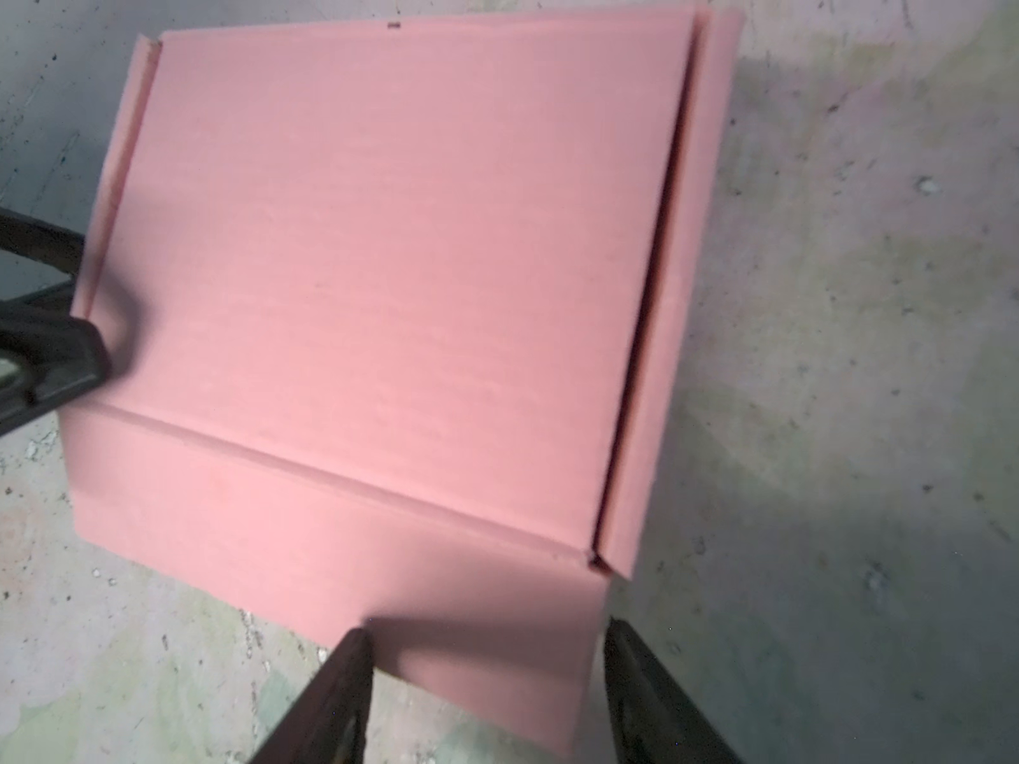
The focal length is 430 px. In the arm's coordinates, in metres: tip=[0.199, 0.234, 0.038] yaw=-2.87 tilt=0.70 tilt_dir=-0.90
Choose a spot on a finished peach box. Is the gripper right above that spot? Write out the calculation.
Finished peach box: at (393, 237)
Where the gripper would land: (478, 646)
Offset right in the image ≈ -0.013 m
Offset up in the image ≈ 0.083 m
Image right, in the arm's axes = (cos(yaw), sin(yaw)) = (cos(-2.87), sin(-2.87)) = (-0.963, -0.268)
Image up, in the arm's axes = (-sin(yaw), cos(yaw)) = (0.268, -0.963)
Move = offset right × image right + offset up × image up = -0.013 × (-0.963, -0.268) + 0.083 × (0.268, -0.963) = (0.035, -0.076) m
Target = tip + move = (0.199, 0.234) + (0.035, -0.076) = (0.234, 0.158) m
Distance to move = √(0.035² + (-0.076)²) = 0.084 m
Lined up (within 0.02 m)? 0.084 ≥ 0.02, so no
